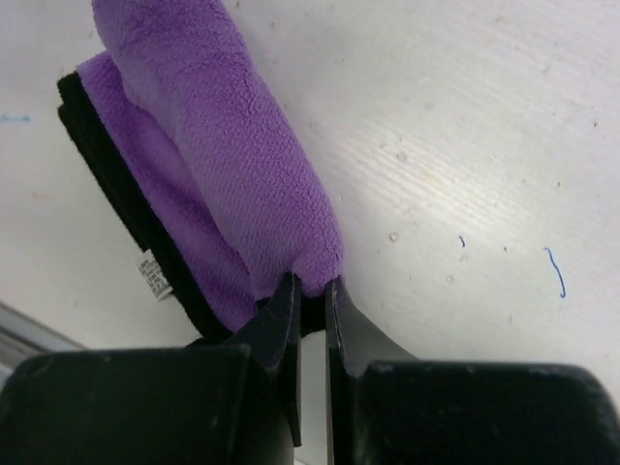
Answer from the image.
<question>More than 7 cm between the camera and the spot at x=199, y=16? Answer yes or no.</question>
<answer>yes</answer>
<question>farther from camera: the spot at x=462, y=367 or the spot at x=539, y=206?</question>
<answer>The spot at x=539, y=206 is further away.</answer>
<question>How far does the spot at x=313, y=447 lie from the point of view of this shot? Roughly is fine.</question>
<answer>Roughly 18 cm.</answer>
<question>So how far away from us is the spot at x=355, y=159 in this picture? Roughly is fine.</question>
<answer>Roughly 17 cm.</answer>
